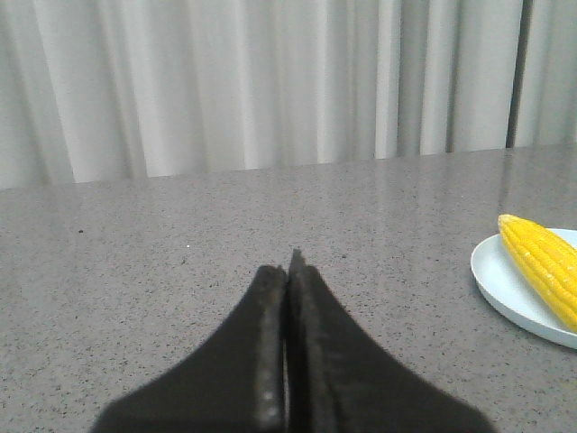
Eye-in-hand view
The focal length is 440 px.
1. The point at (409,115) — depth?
Looks like 0.811 metres.
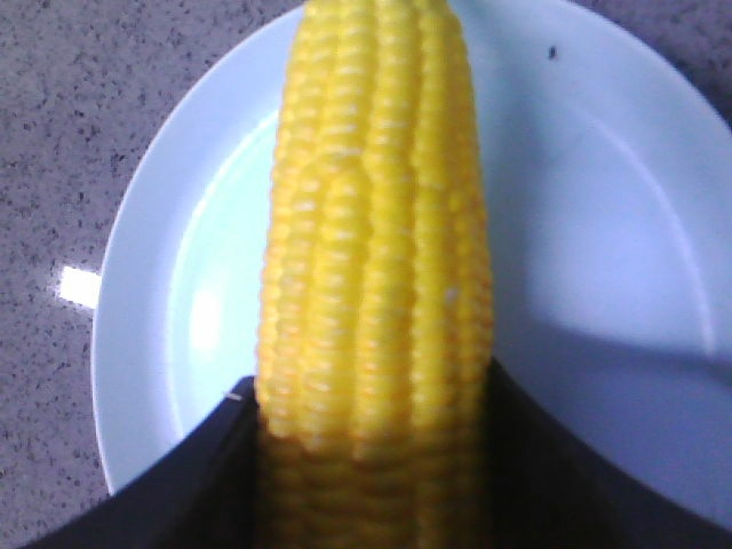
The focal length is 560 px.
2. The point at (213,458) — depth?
Looks like 0.082 metres.
